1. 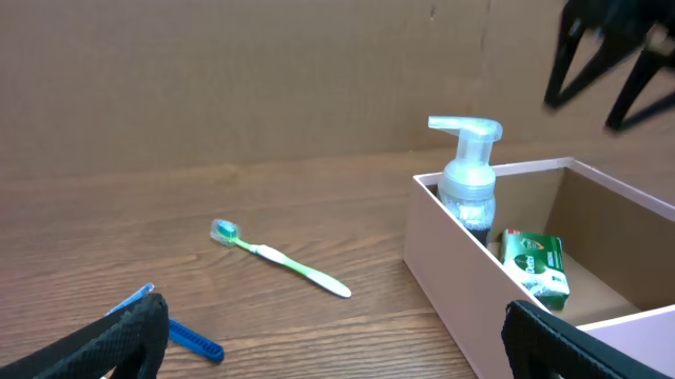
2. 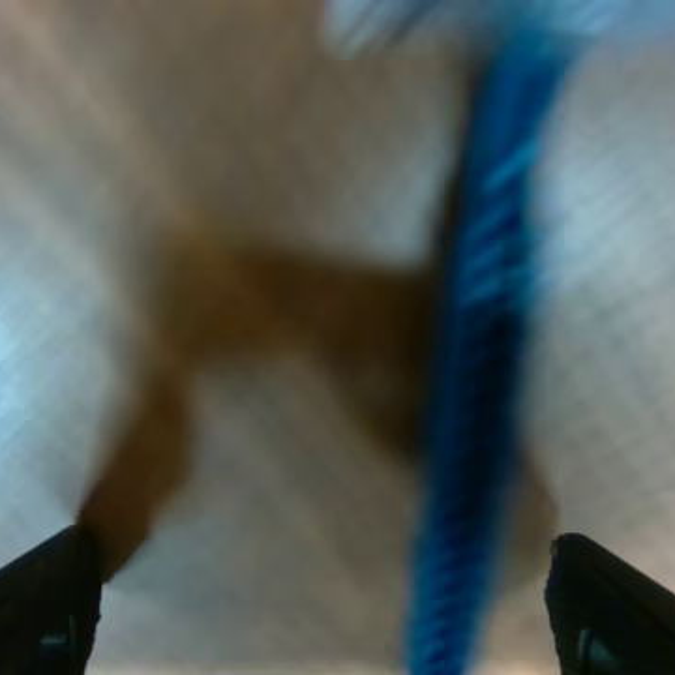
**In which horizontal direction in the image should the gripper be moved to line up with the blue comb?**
right

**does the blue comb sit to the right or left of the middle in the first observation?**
left

